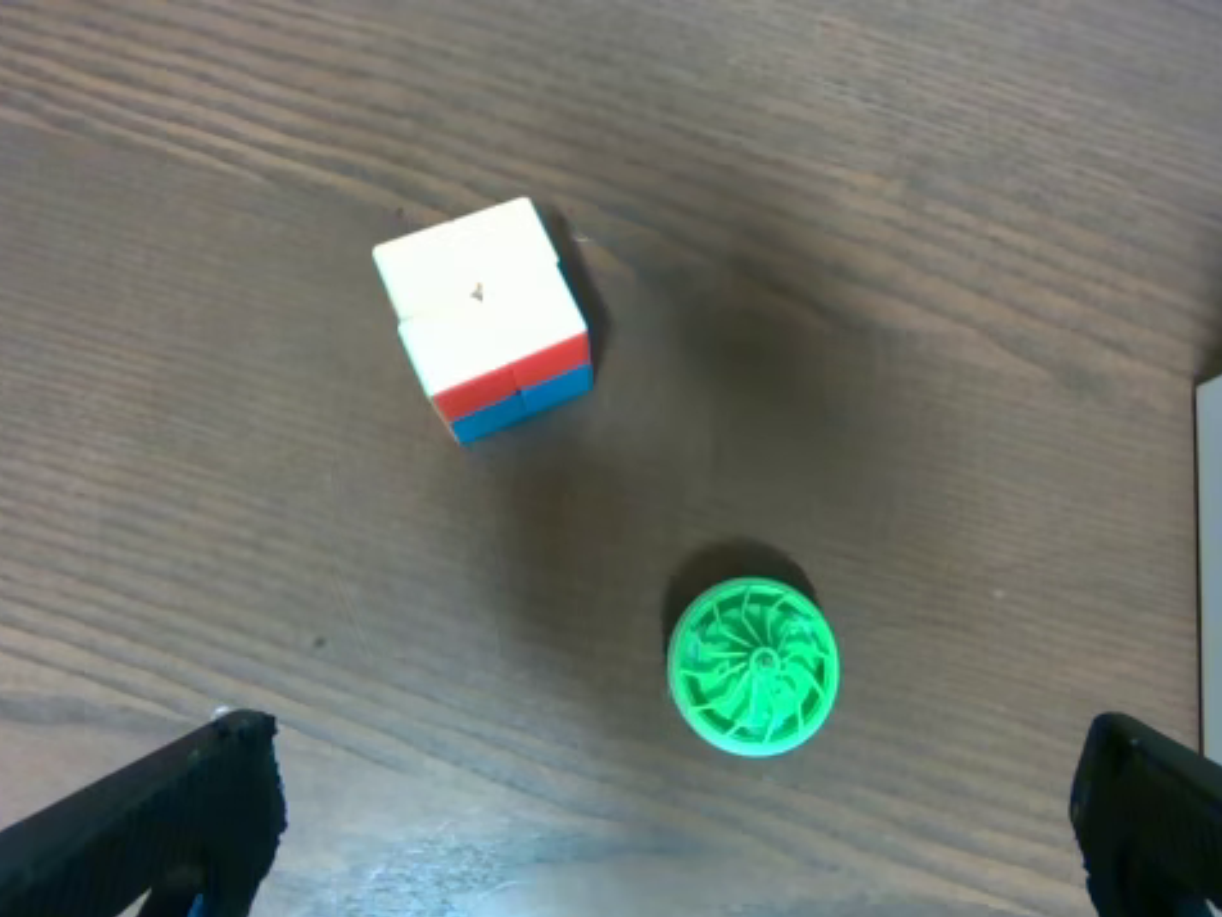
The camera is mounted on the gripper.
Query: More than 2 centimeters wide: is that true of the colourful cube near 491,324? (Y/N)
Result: Y
